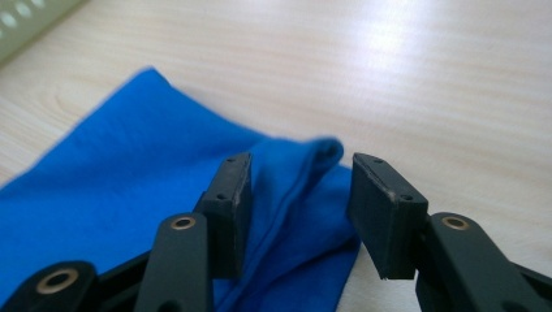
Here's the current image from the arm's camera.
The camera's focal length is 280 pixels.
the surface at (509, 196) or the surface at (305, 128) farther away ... the surface at (305, 128)
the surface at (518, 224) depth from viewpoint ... 4.4 inches
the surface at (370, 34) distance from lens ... 7.5 inches
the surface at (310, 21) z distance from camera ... 8.2 inches
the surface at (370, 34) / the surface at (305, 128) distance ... 3.5 inches
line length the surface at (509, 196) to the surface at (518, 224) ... 0.5 inches
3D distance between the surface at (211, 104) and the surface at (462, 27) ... 6.6 inches
